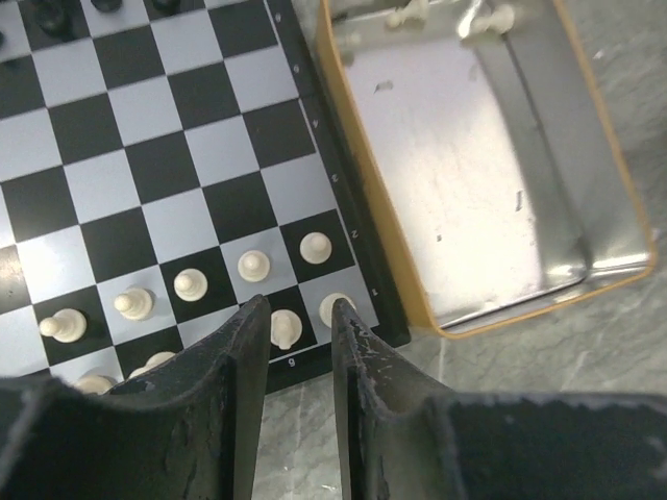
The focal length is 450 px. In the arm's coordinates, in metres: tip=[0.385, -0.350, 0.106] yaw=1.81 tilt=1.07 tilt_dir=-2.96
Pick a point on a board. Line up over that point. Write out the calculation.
Board: at (116, 153)
Spot straight below the gripper: (292, 314)
Gap right in the picture ≈ -0.092 m
Gap up in the picture ≈ 0.081 m
Picture right, in the arm's axes = (cos(yaw), sin(yaw)) = (cos(1.81), sin(1.81)) = (-0.237, 0.972)
Picture up, in the arm's axes = (-sin(yaw), cos(yaw)) = (-0.972, -0.237)
Move = gap right × picture right + gap up × picture up = -0.092 × (-0.237, 0.972) + 0.081 × (-0.972, -0.237) = (-0.057, -0.109) m
Target = tip + move = (0.385, -0.350) + (-0.057, -0.109) = (0.328, -0.459) m
Distance to move = √((-0.057)² + (-0.109)²) = 0.123 m
Lined up to begin with (within 0.02 m)? 0.123 ≥ 0.02, so no
